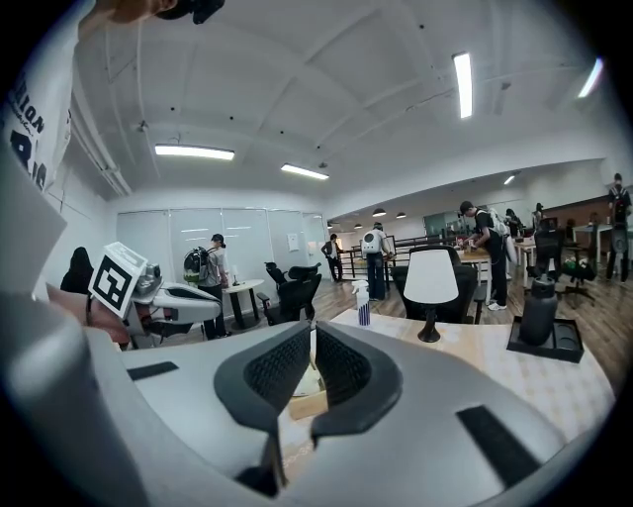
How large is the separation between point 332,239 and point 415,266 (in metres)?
4.250

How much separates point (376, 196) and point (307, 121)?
7.770 ft

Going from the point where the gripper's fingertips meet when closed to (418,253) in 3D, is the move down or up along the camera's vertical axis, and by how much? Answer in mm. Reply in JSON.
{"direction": "up", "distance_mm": 37}

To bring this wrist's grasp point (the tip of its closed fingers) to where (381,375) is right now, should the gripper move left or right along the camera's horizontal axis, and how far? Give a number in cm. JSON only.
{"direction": "right", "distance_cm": 3.3}

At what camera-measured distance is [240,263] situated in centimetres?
309.8

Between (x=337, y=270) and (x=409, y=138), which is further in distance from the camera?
(x=337, y=270)

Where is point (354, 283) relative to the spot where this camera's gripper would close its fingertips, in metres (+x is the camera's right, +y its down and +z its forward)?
(0.205, 0.113, 0.607)

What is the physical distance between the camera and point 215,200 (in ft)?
9.361

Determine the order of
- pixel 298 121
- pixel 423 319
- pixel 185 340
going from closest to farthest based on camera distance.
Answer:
pixel 423 319 → pixel 185 340 → pixel 298 121

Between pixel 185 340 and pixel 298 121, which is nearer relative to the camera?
pixel 185 340

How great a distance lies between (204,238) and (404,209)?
550.2cm

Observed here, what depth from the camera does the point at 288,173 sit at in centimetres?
406.4

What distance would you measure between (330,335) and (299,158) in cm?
420.6

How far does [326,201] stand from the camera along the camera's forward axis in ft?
15.643

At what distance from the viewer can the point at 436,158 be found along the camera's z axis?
2.333 meters

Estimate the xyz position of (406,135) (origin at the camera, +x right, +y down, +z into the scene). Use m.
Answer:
(2.152, -2.666, 2.639)

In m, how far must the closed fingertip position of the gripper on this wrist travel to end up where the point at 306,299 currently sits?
1.559

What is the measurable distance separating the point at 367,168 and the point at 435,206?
7.640 feet

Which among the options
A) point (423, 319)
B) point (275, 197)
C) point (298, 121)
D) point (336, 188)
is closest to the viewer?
point (423, 319)

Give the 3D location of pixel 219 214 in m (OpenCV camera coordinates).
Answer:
(-2.076, -0.777, 2.904)

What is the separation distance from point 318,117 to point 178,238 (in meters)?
3.654

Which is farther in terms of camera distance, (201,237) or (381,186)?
(381,186)

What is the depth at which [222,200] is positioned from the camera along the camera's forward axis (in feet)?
9.700

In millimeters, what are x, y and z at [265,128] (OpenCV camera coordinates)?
(-974, -2436, 2432)

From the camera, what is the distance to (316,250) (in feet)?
14.887

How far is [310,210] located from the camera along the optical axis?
4544 millimetres

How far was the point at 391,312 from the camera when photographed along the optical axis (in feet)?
7.002
